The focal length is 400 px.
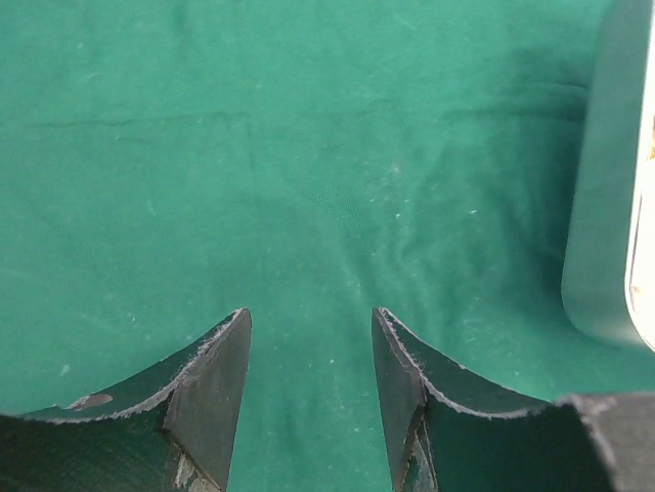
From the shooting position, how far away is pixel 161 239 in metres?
0.22

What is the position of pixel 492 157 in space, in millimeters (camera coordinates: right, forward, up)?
(113, 282, 65)

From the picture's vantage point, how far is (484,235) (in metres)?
0.27

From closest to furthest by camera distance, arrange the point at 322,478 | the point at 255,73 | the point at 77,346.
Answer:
the point at 77,346, the point at 322,478, the point at 255,73

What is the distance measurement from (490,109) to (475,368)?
182 millimetres

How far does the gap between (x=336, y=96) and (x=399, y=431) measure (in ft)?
0.71

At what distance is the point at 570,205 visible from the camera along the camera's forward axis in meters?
0.29

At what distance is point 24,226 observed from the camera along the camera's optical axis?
0.672 ft

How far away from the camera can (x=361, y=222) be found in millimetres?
251

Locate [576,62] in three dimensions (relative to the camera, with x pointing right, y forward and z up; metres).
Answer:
(0.194, 0.315, 0.149)

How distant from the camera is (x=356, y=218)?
0.25 meters

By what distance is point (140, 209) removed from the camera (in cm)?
22.0

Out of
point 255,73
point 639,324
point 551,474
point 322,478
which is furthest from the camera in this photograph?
point 255,73

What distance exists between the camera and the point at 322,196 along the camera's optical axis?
0.810ft

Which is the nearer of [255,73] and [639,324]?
[639,324]

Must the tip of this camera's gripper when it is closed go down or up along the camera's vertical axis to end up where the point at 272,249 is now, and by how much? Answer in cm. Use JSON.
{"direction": "up", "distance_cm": 2.4}

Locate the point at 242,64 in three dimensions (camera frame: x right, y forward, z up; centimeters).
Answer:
(-5.7, 24.6, 11.5)

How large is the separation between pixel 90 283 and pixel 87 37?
0.14m

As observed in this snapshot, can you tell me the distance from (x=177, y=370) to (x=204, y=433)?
0.051 feet

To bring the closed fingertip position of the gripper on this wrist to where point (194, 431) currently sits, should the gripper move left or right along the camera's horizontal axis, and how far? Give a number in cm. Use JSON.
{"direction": "left", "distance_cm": 2.1}

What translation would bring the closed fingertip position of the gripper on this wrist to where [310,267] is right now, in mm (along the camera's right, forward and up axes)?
(-6, 91, 14)

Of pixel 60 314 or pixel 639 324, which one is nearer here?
pixel 639 324

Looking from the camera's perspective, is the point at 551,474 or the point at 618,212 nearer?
the point at 551,474

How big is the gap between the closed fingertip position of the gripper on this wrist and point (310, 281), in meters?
0.09

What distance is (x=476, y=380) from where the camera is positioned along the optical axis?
0.08 metres

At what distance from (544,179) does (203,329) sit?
0.842ft

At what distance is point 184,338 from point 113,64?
6.38 inches
